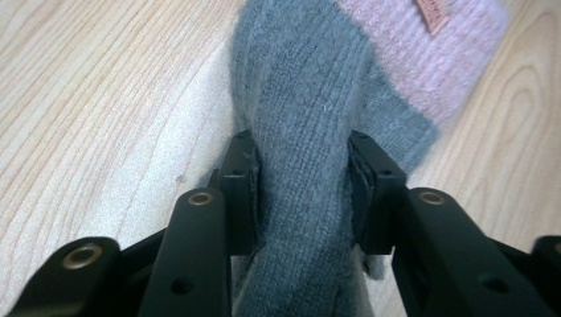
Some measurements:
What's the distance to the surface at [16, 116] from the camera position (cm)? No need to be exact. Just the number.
12
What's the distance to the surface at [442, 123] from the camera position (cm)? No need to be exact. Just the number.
12
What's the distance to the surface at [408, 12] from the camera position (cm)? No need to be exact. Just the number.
13
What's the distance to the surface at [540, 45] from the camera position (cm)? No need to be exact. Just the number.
14
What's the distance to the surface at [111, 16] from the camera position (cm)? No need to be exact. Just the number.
14
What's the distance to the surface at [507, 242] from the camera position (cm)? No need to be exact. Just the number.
12
